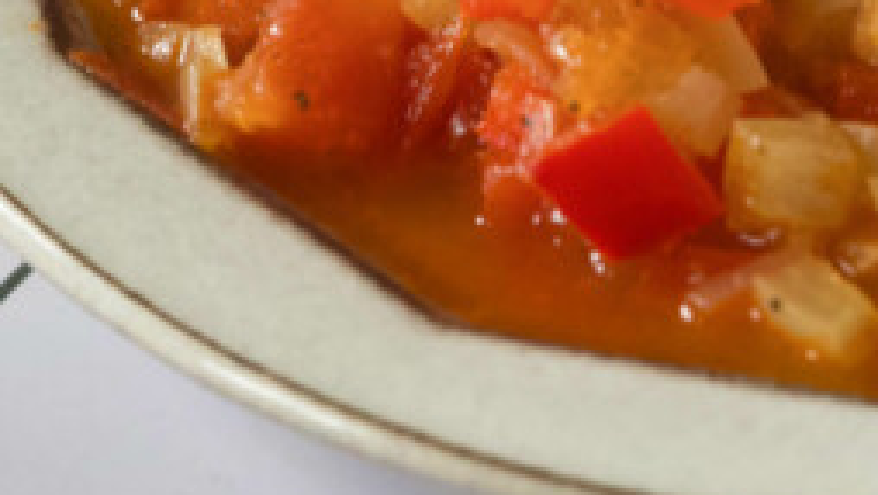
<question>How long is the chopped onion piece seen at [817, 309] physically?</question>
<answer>13 mm</answer>
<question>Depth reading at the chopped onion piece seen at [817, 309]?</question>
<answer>330 mm</answer>
